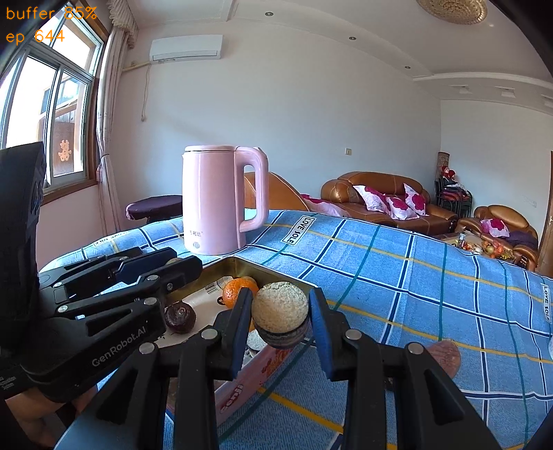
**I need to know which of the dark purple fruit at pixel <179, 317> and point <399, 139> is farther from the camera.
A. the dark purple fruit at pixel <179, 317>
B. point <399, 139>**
B

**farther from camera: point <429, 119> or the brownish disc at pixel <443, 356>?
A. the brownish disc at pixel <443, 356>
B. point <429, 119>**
B

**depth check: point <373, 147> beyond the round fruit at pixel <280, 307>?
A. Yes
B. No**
A

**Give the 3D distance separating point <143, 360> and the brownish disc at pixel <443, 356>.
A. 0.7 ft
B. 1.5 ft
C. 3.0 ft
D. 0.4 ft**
A

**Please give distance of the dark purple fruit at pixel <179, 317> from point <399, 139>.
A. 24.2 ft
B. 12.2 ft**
B

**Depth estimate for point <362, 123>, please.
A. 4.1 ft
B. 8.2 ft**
B

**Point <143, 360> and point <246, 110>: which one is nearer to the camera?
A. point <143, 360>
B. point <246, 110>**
A

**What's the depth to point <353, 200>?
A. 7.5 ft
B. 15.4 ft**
A

